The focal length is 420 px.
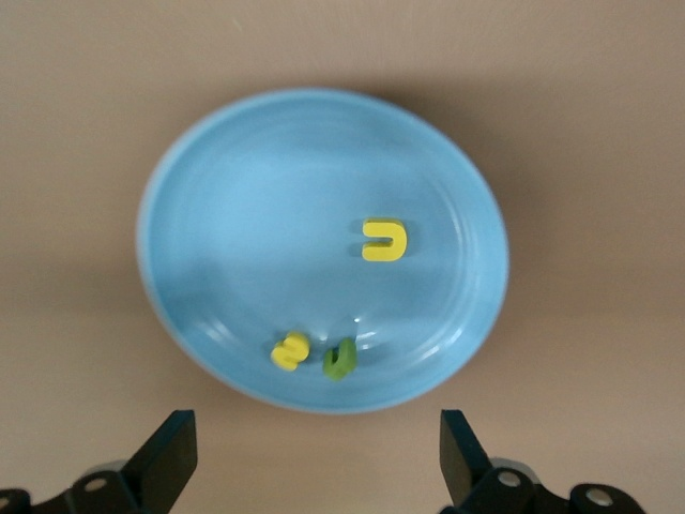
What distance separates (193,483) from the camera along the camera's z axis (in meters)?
0.356

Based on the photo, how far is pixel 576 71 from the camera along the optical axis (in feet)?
0.648

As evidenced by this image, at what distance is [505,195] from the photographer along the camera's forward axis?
8.97 inches

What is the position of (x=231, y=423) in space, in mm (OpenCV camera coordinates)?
(-88, 125, 320)

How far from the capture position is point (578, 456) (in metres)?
0.322

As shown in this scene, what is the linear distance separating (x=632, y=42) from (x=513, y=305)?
0.150 metres

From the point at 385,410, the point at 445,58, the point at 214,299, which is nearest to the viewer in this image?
the point at 445,58

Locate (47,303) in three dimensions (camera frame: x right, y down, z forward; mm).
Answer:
(-199, 28, 274)

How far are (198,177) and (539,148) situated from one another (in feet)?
0.584

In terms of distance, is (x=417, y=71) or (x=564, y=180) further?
(x=564, y=180)

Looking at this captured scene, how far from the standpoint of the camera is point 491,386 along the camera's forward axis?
0.292 m

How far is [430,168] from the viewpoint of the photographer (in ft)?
0.687

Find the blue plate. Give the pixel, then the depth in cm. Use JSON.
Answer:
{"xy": [172, 193], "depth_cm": 21.3}

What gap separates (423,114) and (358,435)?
0.238 metres

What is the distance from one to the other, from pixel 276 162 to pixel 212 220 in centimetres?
5.0

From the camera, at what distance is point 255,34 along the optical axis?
0.642ft

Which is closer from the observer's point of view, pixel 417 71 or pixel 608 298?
pixel 417 71

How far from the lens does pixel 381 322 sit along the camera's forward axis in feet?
0.859
